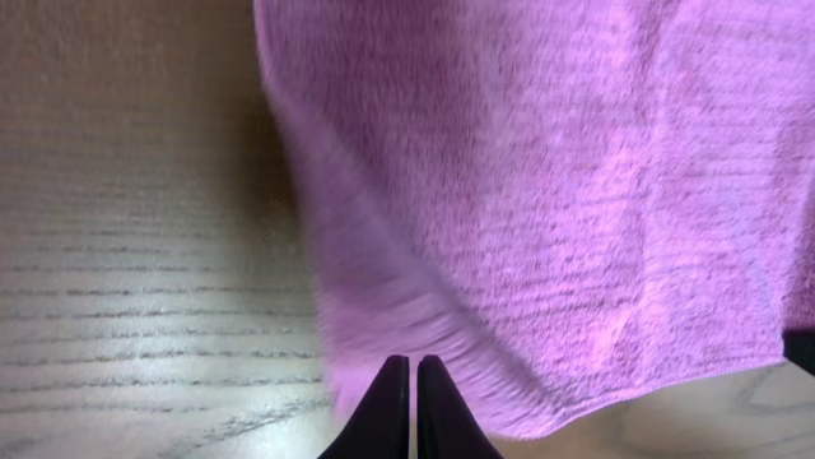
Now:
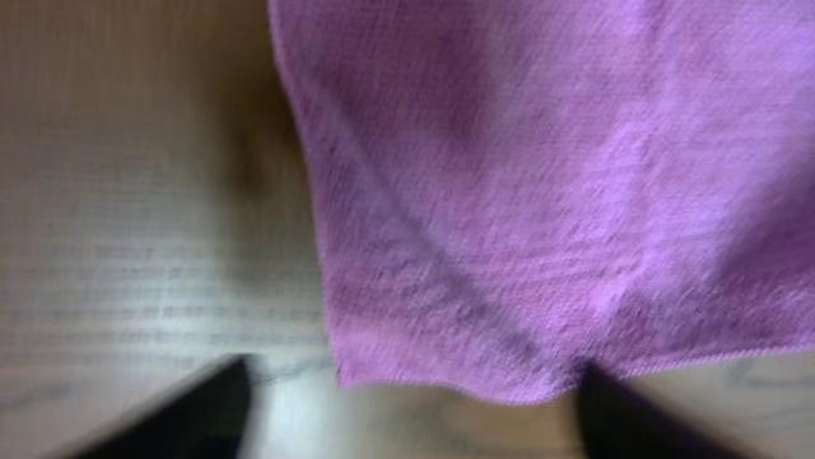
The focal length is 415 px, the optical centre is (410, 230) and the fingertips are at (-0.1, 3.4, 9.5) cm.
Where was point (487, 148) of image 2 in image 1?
[479, 176]
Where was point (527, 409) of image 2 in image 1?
[530, 445]
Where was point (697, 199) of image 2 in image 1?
[690, 229]
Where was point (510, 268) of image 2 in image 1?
[504, 301]
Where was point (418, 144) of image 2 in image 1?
[407, 173]
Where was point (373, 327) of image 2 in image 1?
[373, 361]
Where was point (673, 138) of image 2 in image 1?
[666, 167]
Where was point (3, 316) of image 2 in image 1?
out of view
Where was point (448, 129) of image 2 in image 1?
[438, 158]
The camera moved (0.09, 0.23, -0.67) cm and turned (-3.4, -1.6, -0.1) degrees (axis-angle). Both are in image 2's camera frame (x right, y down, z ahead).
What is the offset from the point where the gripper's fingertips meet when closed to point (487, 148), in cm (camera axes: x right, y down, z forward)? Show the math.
Match in image 1: (479, 176)
Lens distortion: small
With the camera's turn undone = (479, 176) rotated by (3.4, 1.6, 0.1) degrees = (492, 151)
Parallax in x = 492 - 487 = 5 px, too small to triangulate
Depth by eye ≈ 15.9 cm
Right of the camera = (x - centre x) × depth / focal length = (487 - 410) × 15.9 / 415 = 3.0 cm
Down from the camera = (y - centre y) × depth / focal length = (148 - 230) × 15.9 / 415 = -3.1 cm
Offset = (right, down, depth) - fingertips = (3.0, -3.1, 15.9) - (-0.1, 3.4, 9.5) = (3.1, -6.5, 6.4) cm
If I closed now, would that point be between the fingertips? no
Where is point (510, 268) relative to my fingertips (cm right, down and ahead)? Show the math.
Match in image 1: (504, 301)
Lens distortion: small
With the camera's turn undone = (504, 301) rotated by (3.4, 1.6, 0.1) degrees = (515, 276)
Parallax in y = 276 - 268 = 8 px, too small to triangulate
Depth by eye ≈ 17.4 cm
Right of the camera = (x - centre x) × depth / focal length = (510 - 410) × 17.4 / 415 = 4.2 cm
Down from the camera = (y - centre y) × depth / focal length = (268 - 230) × 17.4 / 415 = 1.6 cm
Offset = (right, down, depth) - fingertips = (4.2, 1.6, 17.4) - (-0.1, 3.4, 9.5) = (4.3, -1.8, 7.9) cm
If I closed now, would that point be between the fingertips? no
